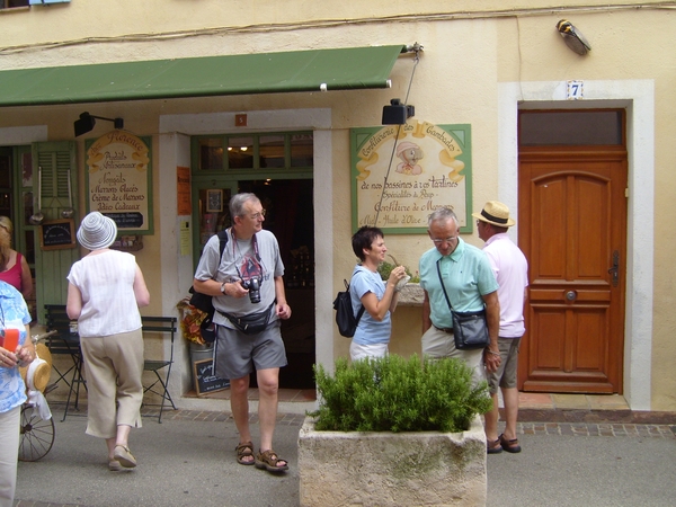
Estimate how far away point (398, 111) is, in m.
5.781
